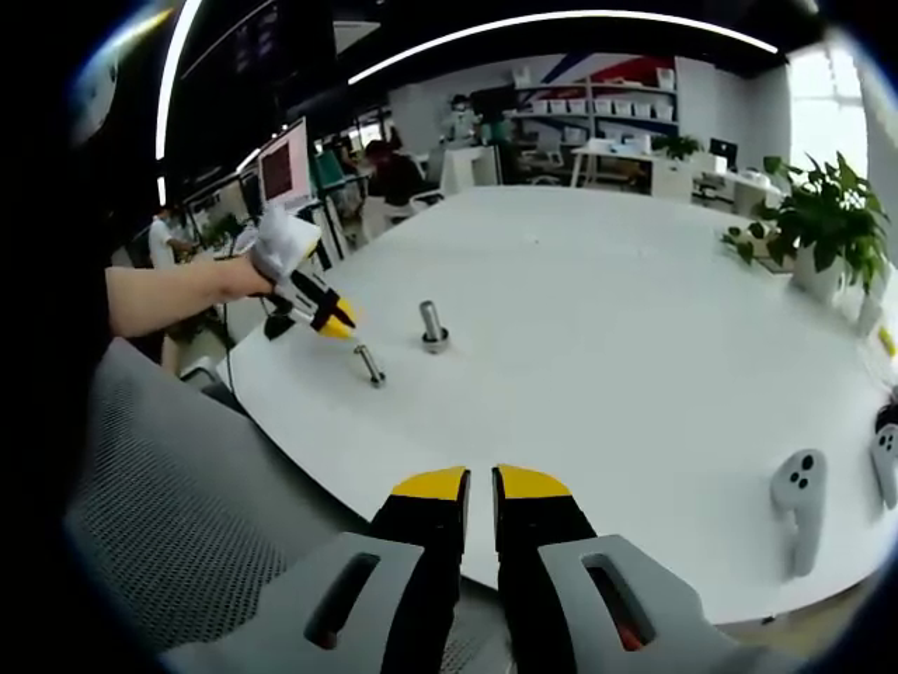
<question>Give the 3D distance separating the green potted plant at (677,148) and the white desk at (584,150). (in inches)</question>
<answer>43.8</answer>
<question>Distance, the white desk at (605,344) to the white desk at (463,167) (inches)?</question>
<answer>150.8</answer>
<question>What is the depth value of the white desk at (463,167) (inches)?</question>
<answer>136.2</answer>
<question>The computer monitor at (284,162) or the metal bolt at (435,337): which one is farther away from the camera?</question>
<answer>computer monitor</answer>
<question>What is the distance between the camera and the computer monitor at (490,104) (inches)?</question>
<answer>127.0</answer>
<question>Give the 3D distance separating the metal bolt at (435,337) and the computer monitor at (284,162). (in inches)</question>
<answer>29.9</answer>
